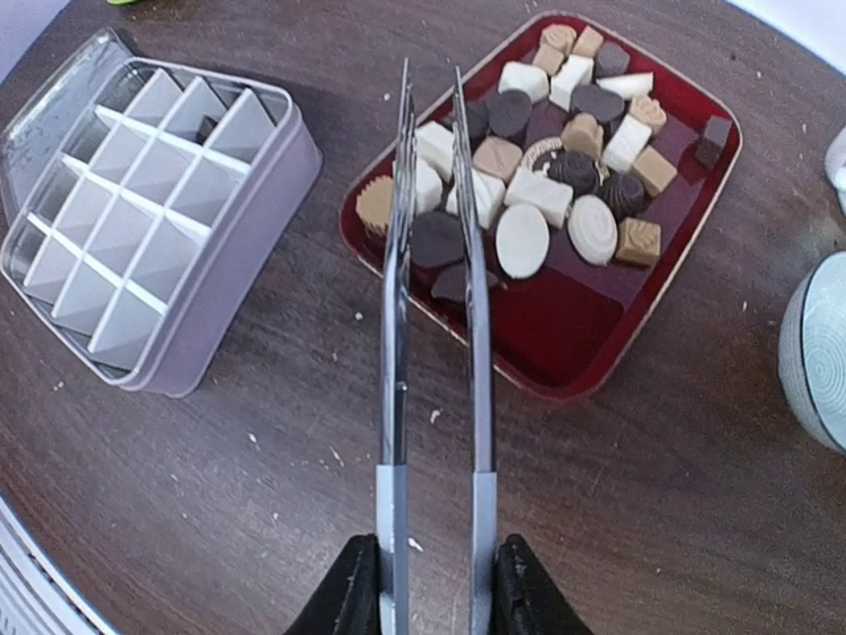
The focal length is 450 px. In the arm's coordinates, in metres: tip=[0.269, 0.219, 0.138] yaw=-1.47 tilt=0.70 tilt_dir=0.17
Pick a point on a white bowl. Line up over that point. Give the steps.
White bowl: pixel (812, 344)
Where the gripper would land: (453, 492)
Gap right in the picture ≈ 0.179 m
Gap up in the picture ≈ 0.054 m
Picture right, in the arm's axes = (cos(yaw), sin(yaw)) = (cos(-1.47), sin(-1.47)) = (0.101, -0.995)
Picture up, in the arm's axes = (-sin(yaw), cos(yaw)) = (0.995, 0.101)
Move = gap right × picture right + gap up × picture up = 0.179 × (0.101, -0.995) + 0.054 × (0.995, 0.101) = (0.072, -0.173) m
Goal = tip + move = (0.269, 0.219) + (0.072, -0.173) = (0.341, 0.046) m
Distance to move = √(0.072² + (-0.173)²) = 0.187 m
Lined up to begin with (within 0.02 m)? 0.187 ≥ 0.02, so no
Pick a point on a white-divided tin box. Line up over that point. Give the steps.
White-divided tin box: pixel (156, 177)
Where the gripper would land: (453, 492)
Gap right in the picture ≈ -0.179 m
Gap up in the picture ≈ 0.180 m
Picture right, in the arm's axes = (cos(yaw), sin(yaw)) = (cos(-1.47), sin(-1.47)) = (0.101, -0.995)
Picture up, in the arm's axes = (-sin(yaw), cos(yaw)) = (0.995, 0.101)
Move = gap right × picture right + gap up × picture up = -0.179 × (0.101, -0.995) + 0.180 × (0.995, 0.101) = (0.161, 0.196) m
Goal = tip + move = (0.269, 0.219) + (0.161, 0.196) = (0.430, 0.415) m
Distance to move = √(0.161² + 0.196²) = 0.254 m
Lined up to begin with (within 0.02 m)? 0.254 ≥ 0.02, so no
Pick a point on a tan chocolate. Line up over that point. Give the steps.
Tan chocolate: pixel (651, 168)
Where the gripper would land: (453, 492)
Gap right in the picture ≈ 0.123 m
Gap up in the picture ≈ 0.171 m
Picture right, in the arm's axes = (cos(yaw), sin(yaw)) = (cos(-1.47), sin(-1.47)) = (0.101, -0.995)
Picture up, in the arm's axes = (-sin(yaw), cos(yaw)) = (0.995, 0.101)
Move = gap right × picture right + gap up × picture up = 0.123 × (0.101, -0.995) + 0.171 × (0.995, 0.101) = (0.183, -0.105) m
Goal = tip + move = (0.269, 0.219) + (0.183, -0.105) = (0.452, 0.114) m
Distance to move = √(0.183² + (-0.105)²) = 0.211 m
Lined up to begin with (within 0.02 m)? 0.211 ≥ 0.02, so no
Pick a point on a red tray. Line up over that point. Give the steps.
Red tray: pixel (565, 323)
Where the gripper would land: (453, 492)
Gap right in the picture ≈ 0.063 m
Gap up in the picture ≈ 0.085 m
Picture right, in the arm's axes = (cos(yaw), sin(yaw)) = (cos(-1.47), sin(-1.47)) = (0.101, -0.995)
Picture up, in the arm's axes = (-sin(yaw), cos(yaw)) = (0.995, 0.101)
Move = gap right × picture right + gap up × picture up = 0.063 × (0.101, -0.995) + 0.085 × (0.995, 0.101) = (0.091, -0.054) m
Goal = tip + move = (0.269, 0.219) + (0.091, -0.054) = (0.360, 0.165) m
Distance to move = √(0.091² + (-0.054)²) = 0.106 m
Lined up to begin with (within 0.02 m)? 0.106 ≥ 0.02, so no
